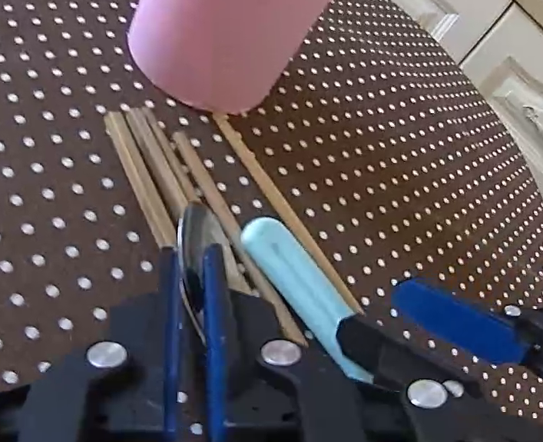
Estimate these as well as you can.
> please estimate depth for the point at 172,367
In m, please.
0.083
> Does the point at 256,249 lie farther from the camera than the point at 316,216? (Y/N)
N
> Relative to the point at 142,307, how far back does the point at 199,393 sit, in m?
0.054
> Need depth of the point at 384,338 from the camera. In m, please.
0.154
